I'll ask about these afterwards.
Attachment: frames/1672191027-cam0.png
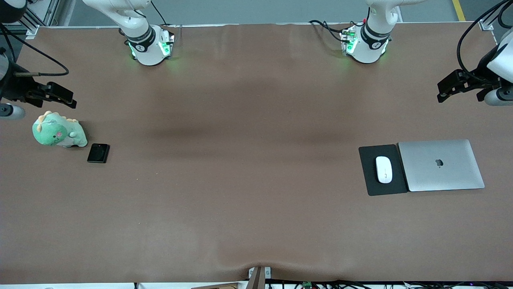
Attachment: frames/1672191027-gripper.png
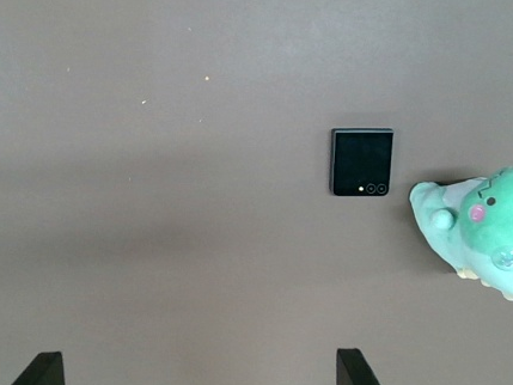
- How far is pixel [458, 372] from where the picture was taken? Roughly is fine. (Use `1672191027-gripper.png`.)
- approx. 66 centimeters
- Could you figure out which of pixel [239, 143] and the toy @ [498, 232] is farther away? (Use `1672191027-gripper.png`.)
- pixel [239, 143]
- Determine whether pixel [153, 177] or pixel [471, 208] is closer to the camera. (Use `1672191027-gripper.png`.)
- pixel [471, 208]
